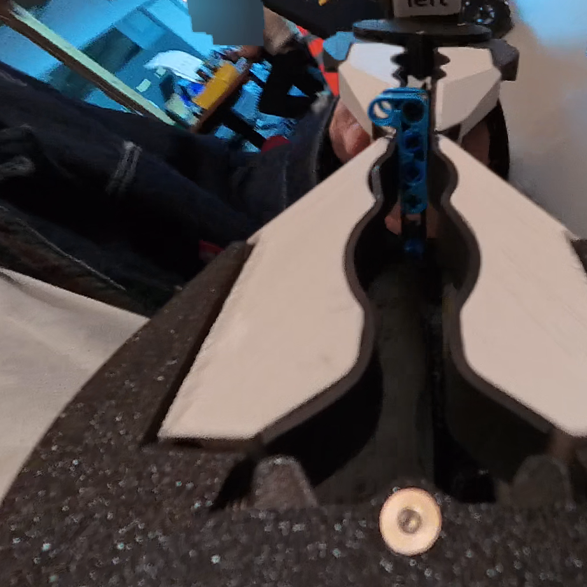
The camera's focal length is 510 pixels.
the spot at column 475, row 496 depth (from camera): 21.6 centimetres
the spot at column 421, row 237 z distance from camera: 14.1 centimetres
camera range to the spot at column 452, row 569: 5.2 centimetres
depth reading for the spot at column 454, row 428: 7.8 centimetres
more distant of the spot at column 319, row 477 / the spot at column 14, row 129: the spot at column 14, row 129
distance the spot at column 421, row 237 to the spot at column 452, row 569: 10.1 centimetres
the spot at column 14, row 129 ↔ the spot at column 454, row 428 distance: 34.5 centimetres
